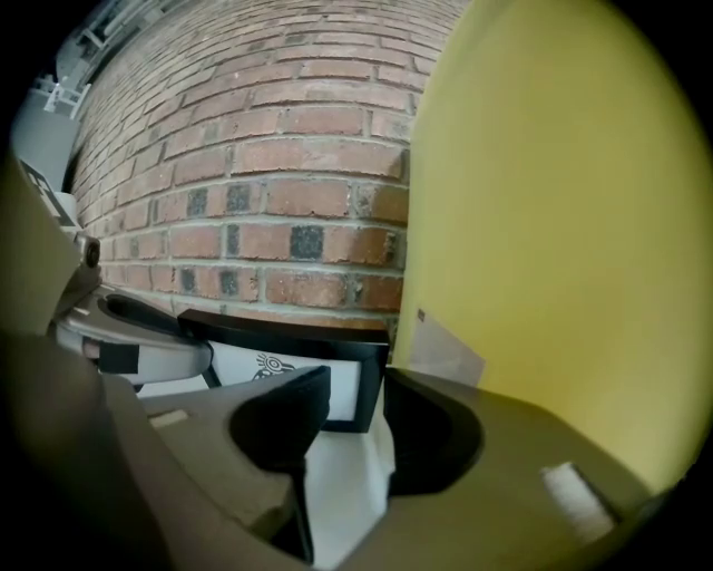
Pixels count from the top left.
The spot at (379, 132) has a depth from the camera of 18 cm.
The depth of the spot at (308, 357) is 10 cm.
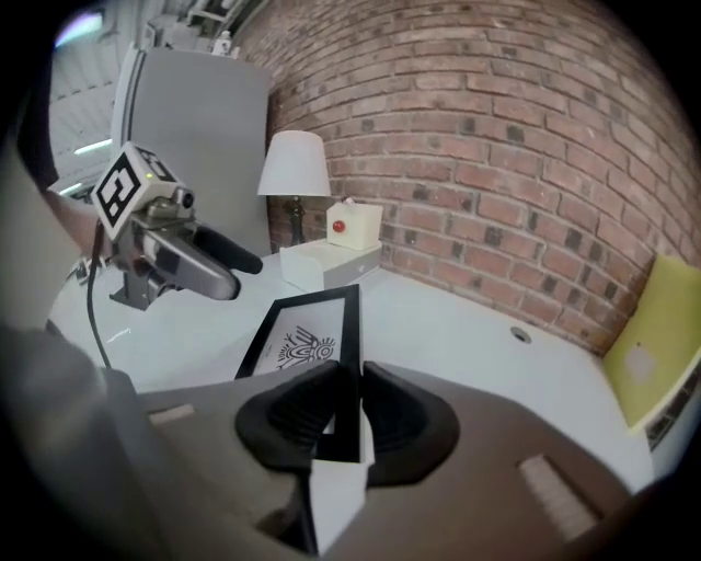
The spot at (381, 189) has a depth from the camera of 41 cm.
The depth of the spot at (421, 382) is 8 cm.
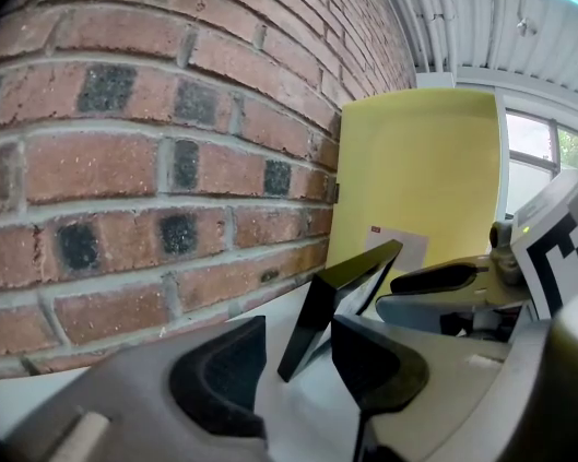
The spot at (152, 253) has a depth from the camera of 12 cm.
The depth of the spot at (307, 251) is 27 cm.
